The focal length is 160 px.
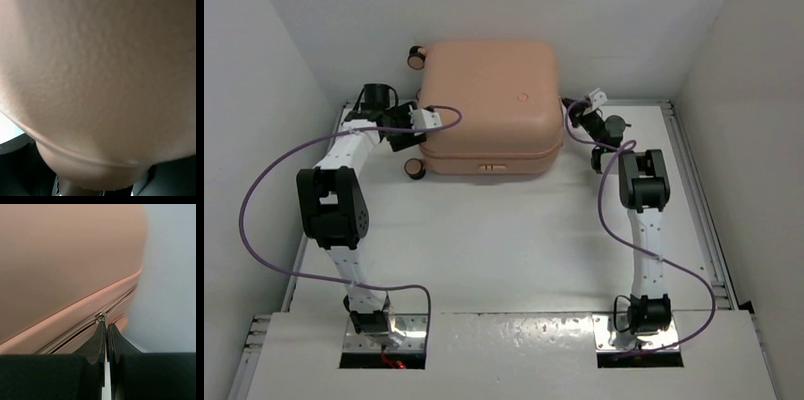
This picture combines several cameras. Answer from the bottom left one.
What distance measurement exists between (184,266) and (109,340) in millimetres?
196

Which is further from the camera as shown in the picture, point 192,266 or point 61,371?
point 192,266

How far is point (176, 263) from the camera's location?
9.34 inches

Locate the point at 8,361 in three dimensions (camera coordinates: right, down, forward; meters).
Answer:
(-0.019, 0.013, 0.035)

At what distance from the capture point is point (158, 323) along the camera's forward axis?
11.54 inches

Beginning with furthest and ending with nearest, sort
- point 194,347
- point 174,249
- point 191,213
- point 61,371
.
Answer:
1. point 194,347
2. point 174,249
3. point 191,213
4. point 61,371

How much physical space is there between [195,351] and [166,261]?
0.544 feet

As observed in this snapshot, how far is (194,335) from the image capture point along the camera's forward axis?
0.849 ft

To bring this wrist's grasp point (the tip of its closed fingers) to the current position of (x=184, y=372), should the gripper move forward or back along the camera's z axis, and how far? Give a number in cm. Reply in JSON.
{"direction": "back", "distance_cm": 11.8}

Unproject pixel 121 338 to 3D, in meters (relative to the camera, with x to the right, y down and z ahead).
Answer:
(0.015, 0.024, 0.103)

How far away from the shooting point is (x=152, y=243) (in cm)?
24.9

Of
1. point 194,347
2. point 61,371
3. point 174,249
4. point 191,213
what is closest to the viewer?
point 61,371

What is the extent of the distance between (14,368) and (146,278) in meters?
0.269

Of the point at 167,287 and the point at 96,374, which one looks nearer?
the point at 96,374

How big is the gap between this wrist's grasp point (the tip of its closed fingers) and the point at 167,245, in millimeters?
170

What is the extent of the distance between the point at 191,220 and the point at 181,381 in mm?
242

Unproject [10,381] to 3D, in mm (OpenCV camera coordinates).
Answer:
(-17, 15, 32)

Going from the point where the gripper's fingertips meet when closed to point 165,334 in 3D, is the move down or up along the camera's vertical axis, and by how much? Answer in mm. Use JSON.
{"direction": "down", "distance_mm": 37}

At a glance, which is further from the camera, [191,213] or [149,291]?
[149,291]

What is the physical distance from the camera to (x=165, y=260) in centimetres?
24.6

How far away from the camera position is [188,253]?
222mm

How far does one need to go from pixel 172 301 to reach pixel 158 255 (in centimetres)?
8.0

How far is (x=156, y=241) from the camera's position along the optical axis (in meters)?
0.244

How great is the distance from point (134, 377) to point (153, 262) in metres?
0.256

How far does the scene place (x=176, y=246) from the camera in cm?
22.9

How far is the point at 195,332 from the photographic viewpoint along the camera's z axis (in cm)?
25.7

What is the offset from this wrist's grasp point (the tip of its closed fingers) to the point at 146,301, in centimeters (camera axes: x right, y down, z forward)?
(8.1, -2.5, 14.4)
